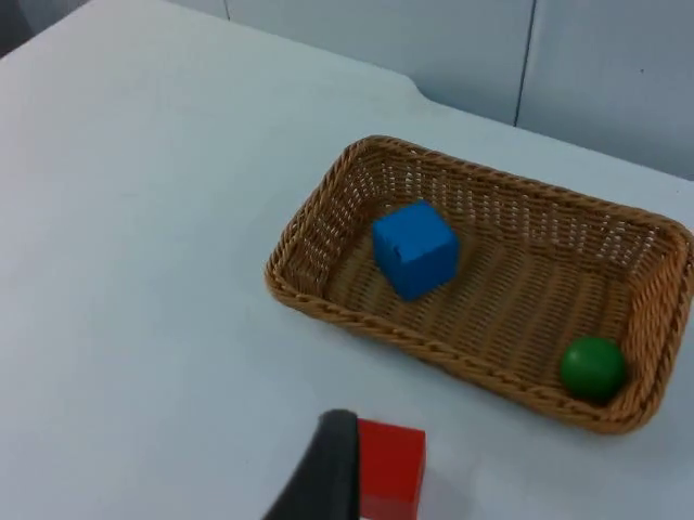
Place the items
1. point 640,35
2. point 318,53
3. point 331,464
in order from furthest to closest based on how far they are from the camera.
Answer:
1. point 318,53
2. point 640,35
3. point 331,464

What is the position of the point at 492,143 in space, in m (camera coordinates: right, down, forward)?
(0.149, -0.139, 0.679)

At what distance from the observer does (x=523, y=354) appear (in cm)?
50.0

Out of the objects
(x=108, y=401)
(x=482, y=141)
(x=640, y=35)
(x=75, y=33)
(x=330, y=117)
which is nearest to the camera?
(x=108, y=401)

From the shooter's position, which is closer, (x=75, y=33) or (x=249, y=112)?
(x=249, y=112)

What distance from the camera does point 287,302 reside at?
1.624 ft

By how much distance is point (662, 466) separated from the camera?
1.476ft

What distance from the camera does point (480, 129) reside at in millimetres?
696

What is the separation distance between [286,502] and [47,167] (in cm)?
72.1

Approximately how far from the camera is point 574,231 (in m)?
0.540

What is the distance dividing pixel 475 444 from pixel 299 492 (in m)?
0.408

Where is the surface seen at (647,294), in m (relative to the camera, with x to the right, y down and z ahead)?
(0.226, 0.012, 0.501)

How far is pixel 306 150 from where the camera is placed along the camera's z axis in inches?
27.50

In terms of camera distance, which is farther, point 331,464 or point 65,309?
point 65,309

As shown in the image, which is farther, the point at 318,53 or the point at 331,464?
the point at 318,53

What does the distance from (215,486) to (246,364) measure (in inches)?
3.99

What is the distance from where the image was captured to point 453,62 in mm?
725

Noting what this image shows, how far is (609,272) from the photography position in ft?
1.769

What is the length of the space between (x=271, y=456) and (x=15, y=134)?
0.516 m

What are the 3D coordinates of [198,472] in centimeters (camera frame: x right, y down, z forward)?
(-10.5, 13.9, 47.5)

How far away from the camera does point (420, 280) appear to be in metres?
0.524

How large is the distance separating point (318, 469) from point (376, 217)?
20.56 inches

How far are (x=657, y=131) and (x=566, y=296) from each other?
0.237 metres
